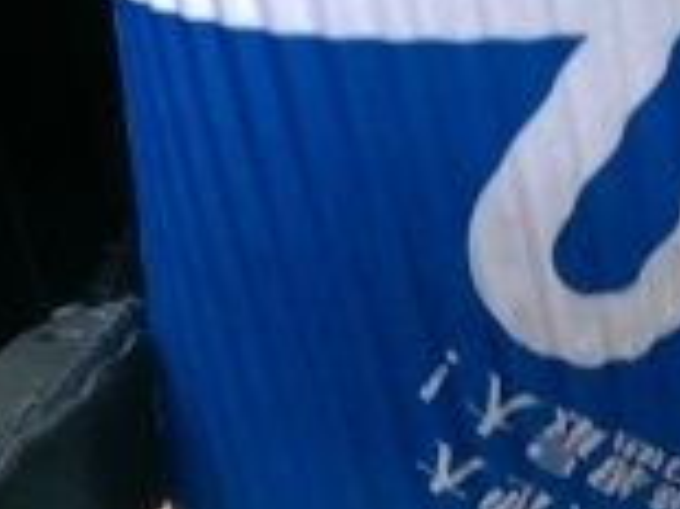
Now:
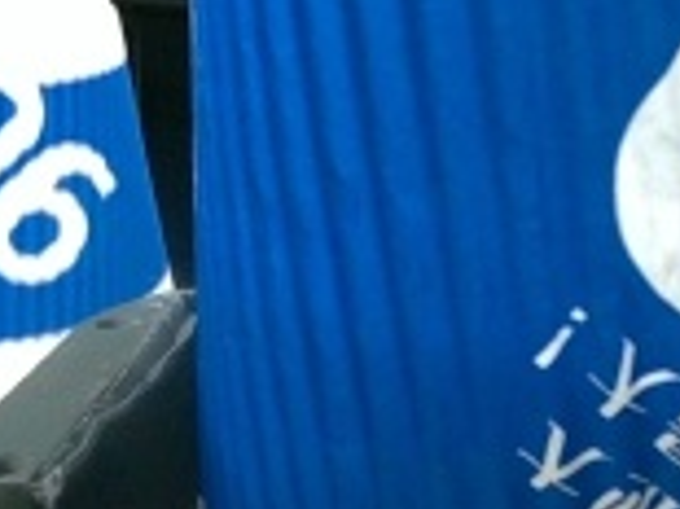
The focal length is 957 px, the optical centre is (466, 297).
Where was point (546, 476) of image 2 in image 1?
moved
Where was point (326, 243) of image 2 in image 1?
moved
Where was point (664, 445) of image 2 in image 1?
moved
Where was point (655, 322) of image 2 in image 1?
moved
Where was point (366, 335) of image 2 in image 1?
moved
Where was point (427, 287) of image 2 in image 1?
moved
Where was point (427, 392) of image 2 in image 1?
moved
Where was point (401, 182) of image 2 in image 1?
moved
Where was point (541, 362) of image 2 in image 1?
moved
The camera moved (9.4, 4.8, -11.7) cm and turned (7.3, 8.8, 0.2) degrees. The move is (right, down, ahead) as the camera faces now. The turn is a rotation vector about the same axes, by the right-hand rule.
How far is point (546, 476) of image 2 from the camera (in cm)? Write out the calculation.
Same point in image 1: it moved, so can't triangulate
Depth ≈ 5.9 cm
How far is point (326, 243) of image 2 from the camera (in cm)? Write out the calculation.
Same point in image 1: it moved, so can't triangulate
Depth ≈ 5.7 cm
